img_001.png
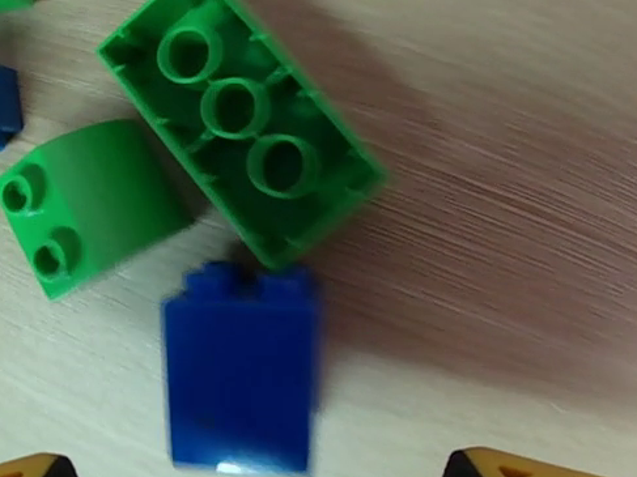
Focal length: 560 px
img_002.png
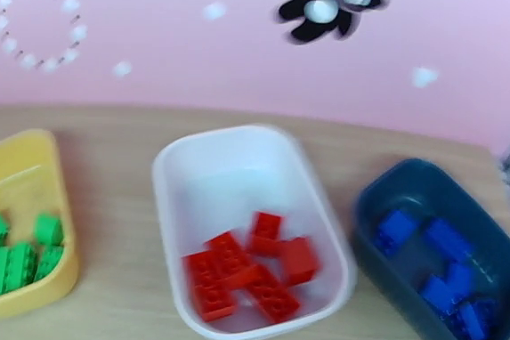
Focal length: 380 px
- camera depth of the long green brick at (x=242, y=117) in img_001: 12 centimetres
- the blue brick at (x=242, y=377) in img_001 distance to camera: 11 centimetres
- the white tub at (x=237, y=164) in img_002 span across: 17 centimetres
